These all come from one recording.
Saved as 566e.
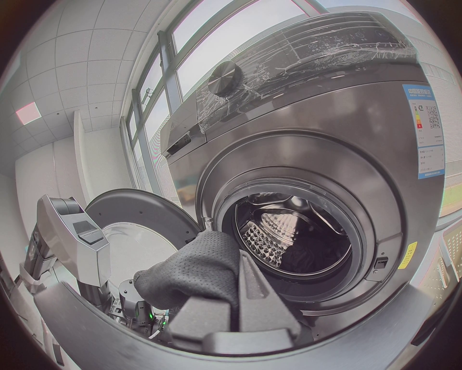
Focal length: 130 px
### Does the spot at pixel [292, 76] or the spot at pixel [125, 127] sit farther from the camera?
the spot at pixel [125, 127]

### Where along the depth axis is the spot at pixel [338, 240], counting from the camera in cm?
approx. 35.0 cm

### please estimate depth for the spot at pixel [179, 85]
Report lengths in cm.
approx. 117.3 cm

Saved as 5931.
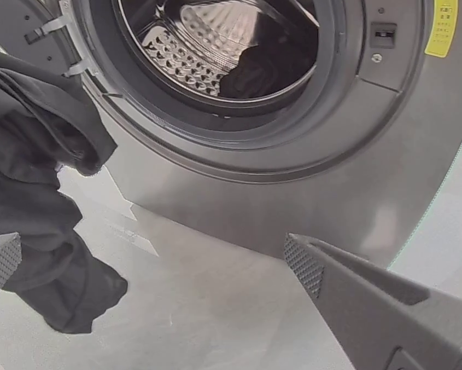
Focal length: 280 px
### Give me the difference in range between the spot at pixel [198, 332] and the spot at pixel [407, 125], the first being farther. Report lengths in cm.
approx. 26.3 cm

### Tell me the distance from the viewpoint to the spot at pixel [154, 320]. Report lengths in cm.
approx. 54.6 cm

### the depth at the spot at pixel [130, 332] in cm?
approx. 53.2 cm

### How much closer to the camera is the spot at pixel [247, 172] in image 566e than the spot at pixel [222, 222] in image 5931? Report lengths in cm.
35.1 cm

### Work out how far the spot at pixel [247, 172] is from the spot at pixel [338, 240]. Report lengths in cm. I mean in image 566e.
approx. 45.2 cm

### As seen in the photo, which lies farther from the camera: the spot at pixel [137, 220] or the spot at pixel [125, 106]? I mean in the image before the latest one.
the spot at pixel [125, 106]

